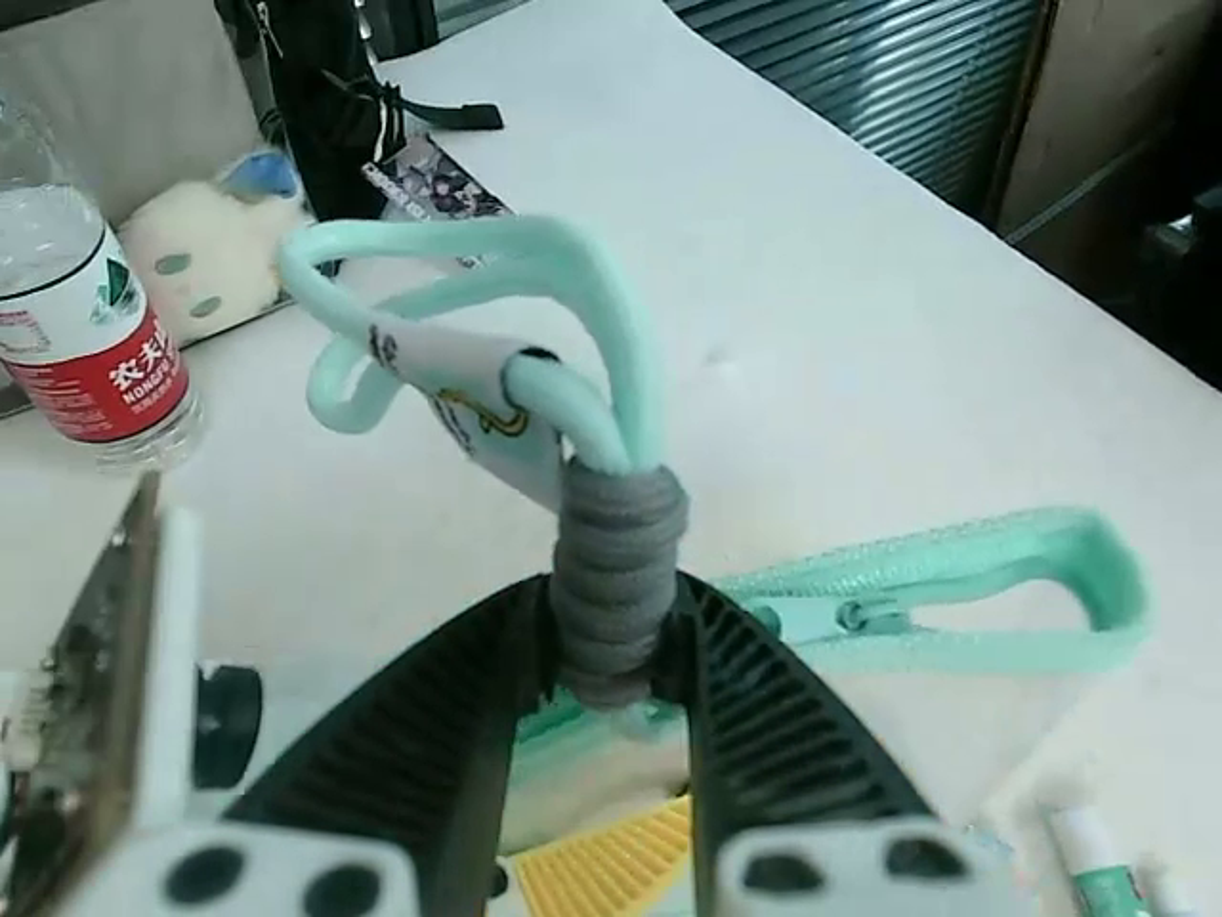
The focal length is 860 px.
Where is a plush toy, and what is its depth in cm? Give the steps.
Position in the image: (193, 237)
Endpoints: (197, 182), (254, 315)
Apparent size = √((254 − 197)² + (315 − 182)²) = 145 px
Actual size ≈ 7.6 cm
Depth = focal length × actual size ÷ apparent size = 860 × 7.6 ÷ 145 = 45.1 cm
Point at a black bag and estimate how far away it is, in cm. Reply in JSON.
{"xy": [335, 98], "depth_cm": 45.4}
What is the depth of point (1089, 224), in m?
1.369
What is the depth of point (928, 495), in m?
0.421
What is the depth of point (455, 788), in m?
0.088
